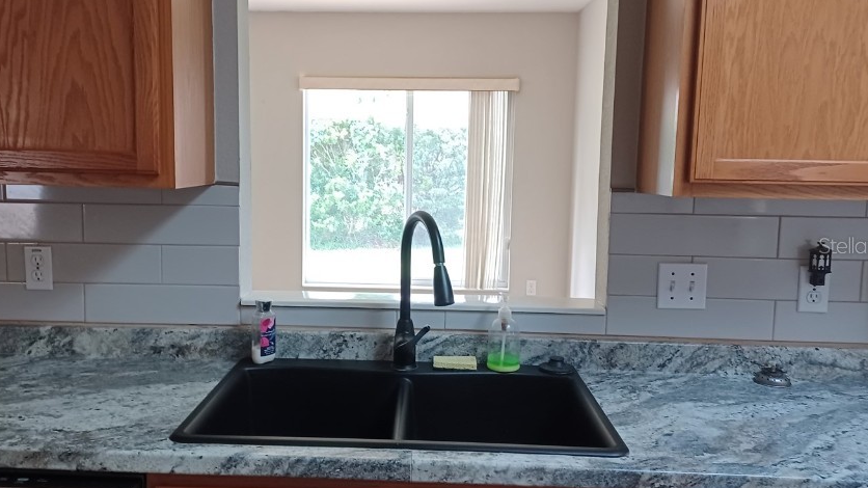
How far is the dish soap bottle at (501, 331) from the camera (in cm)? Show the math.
Opposite edges: (503, 299), (503, 372)
Physical span ≈ 18.0 cm
Apparent span = 372 − 299 = 73 px
Focal length ≈ 770 px
Distance = focal length × physical span ÷ apparent span = 770 × 18.0 ÷ 73 = 189.9 cm
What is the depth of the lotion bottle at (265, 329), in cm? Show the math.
Opposite edges: (265, 301), (262, 364)
Physical span ≈ 15.7 cm
Apparent span = √((265 − 262)² + (364 − 301)²) = 63 px
Distance = focal length × physical span ÷ apparent span = 770 × 15.7 ÷ 63 = 191.9 cm
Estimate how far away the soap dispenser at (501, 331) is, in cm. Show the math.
Opposite edges: (503, 298), (503, 372)
Physical span ≈ 18.3 cm
Apparent span = 372 − 298 = 74 px
Distance = focal length × physical span ÷ apparent span = 770 × 18.3 ÷ 74 = 190.4 cm
